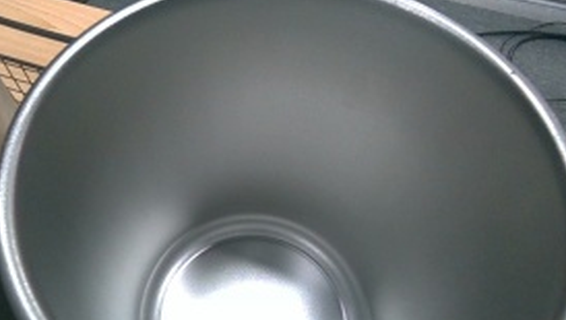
Depth of the point at (x=296, y=312) from the viewer? A rough figure will do. -> 0.11 metres
The point at (x=242, y=207) or the point at (x=15, y=7), farther from camera? -> the point at (x=15, y=7)
What's the camera's distance to the open steel cup at (x=290, y=213)? A rough figure will do. -> 0.12 metres
Tell me the distance between the camera and the point at (x=7, y=160). A rough figure will do. -> 0.06 metres
what is distance of the point at (x=277, y=288) to the camera
A rough figure will do. -> 0.12 metres
Estimate the distance between the camera and the point at (x=253, y=232). A rough figure will do. -> 0.12 metres
distance from camera to the point at (x=232, y=261)? A rough figure will do. -> 0.12 metres
What's the 3D distance the point at (x=232, y=261) to the open steel cup at (x=290, y=213)? A rough figure will do. -> 0.02 metres
